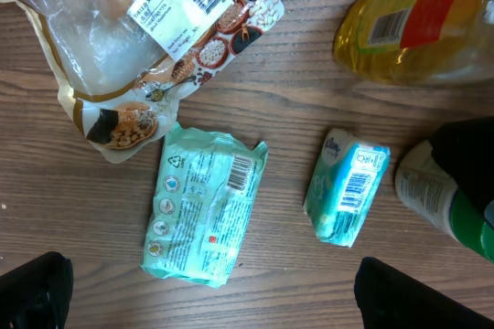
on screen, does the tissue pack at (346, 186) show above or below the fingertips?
Above
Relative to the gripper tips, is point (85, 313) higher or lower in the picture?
Lower
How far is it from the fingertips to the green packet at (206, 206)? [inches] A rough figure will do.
5 inches
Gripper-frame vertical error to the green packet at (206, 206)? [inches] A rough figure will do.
Down by 2 inches
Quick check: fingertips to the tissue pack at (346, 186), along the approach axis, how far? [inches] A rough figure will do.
4 inches
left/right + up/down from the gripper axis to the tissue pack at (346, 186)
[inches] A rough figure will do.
Right by 4 inches; down by 1 inch
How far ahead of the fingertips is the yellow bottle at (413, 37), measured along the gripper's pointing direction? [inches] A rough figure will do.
3 inches
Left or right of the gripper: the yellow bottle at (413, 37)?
Right
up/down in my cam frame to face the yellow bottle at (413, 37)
Up
